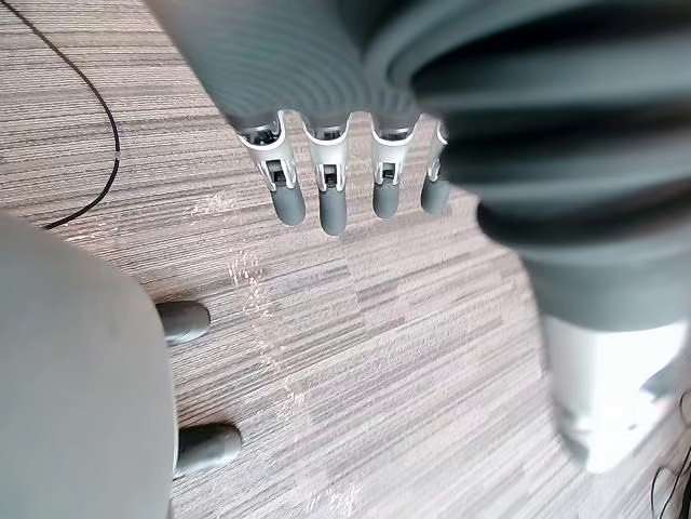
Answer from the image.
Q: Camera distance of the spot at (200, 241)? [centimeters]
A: I'd estimate 51.0 cm.
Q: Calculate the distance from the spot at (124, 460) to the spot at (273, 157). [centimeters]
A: Close to 16.5 cm.
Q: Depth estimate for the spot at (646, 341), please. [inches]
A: Somewhere near 3.0 in.
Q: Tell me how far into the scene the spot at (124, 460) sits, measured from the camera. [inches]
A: 6.4 in, roughly.
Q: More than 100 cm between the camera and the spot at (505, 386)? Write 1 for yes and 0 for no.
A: 0
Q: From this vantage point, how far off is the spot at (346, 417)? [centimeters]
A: It's roughly 60.6 cm from the lens.
